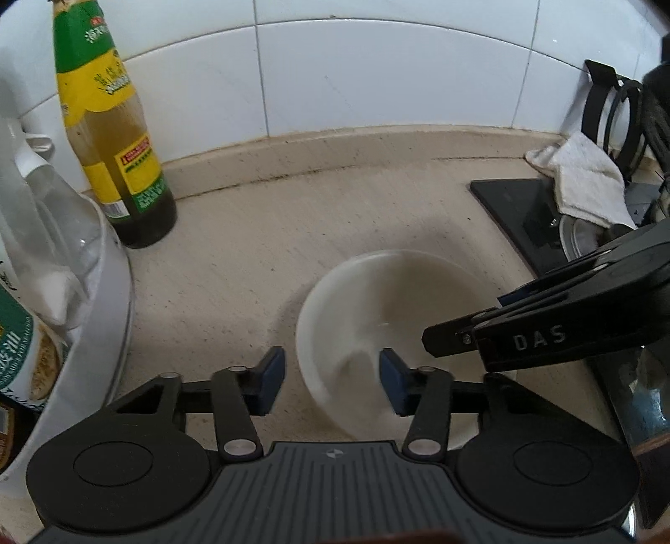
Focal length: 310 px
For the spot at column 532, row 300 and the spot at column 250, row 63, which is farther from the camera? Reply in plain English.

Of the spot at column 532, row 300 and the spot at column 250, row 63, the more distant from the viewpoint is the spot at column 250, row 63.

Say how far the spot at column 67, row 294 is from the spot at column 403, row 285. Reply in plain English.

The segment joining the spot at column 67, row 294 and the spot at column 403, row 285 has a length of 241 millimeters.

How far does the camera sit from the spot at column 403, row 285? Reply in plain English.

In this image, the depth of the spot at column 403, row 285 is roughly 187 millimeters.

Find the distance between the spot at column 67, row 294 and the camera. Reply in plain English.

The spot at column 67, row 294 appears at a camera distance of 170 millimeters.

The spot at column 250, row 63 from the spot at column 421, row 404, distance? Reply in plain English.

distance from the spot at column 250, row 63 to the spot at column 421, row 404 is roughly 298 millimeters

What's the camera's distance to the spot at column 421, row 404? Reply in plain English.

The camera depth at the spot at column 421, row 404 is 77 millimeters.

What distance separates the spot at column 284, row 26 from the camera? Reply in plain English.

The camera's distance to the spot at column 284, row 26 comes out to 209 millimeters.

